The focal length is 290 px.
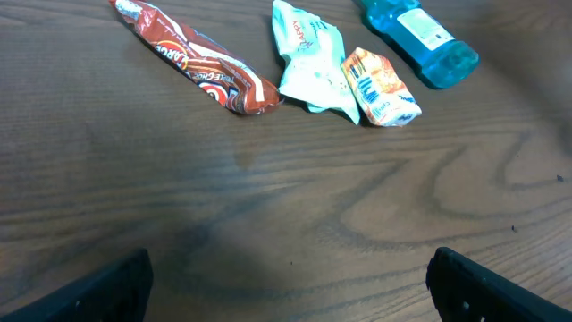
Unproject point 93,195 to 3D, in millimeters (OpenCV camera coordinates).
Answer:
(-120, 21, 177)

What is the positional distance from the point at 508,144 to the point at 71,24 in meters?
0.448

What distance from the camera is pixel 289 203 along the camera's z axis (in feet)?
0.703

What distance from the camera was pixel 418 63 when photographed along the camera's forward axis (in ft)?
1.052

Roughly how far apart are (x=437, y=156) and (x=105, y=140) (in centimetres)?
28.7

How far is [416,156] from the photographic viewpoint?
0.278 m

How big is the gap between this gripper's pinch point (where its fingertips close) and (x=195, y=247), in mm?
104

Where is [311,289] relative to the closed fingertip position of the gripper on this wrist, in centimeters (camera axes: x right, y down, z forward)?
(1.7, 5.0, 9.5)

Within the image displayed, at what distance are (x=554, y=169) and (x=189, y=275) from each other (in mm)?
405

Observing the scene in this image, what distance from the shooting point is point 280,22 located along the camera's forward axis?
0.908 feet

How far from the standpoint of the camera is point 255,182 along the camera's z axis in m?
0.214

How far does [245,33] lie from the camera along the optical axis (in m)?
0.288

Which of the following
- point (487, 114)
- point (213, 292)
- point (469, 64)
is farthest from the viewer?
point (487, 114)

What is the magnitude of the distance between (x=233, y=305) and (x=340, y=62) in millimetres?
227

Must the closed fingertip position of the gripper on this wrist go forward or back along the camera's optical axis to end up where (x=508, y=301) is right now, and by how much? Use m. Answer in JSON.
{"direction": "back", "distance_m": 0.036}

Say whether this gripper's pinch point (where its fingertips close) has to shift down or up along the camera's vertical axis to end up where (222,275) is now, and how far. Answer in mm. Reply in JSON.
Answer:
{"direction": "down", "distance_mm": 36}

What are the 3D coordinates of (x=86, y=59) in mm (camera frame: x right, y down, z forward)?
(-155, -79, 221)

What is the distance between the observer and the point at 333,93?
257 mm

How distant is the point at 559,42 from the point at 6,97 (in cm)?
76.5

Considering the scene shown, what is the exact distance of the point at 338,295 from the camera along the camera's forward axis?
0.193 meters

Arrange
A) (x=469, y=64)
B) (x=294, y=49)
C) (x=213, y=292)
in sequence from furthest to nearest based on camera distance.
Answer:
(x=469, y=64) → (x=294, y=49) → (x=213, y=292)

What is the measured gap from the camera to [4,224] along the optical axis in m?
0.158

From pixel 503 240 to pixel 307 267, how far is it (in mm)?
193

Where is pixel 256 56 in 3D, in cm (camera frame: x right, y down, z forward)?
(-2.9, -10.0, 27.6)

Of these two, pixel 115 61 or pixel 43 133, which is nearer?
pixel 43 133

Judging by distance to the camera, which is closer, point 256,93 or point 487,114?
point 256,93

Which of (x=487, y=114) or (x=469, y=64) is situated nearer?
(x=469, y=64)
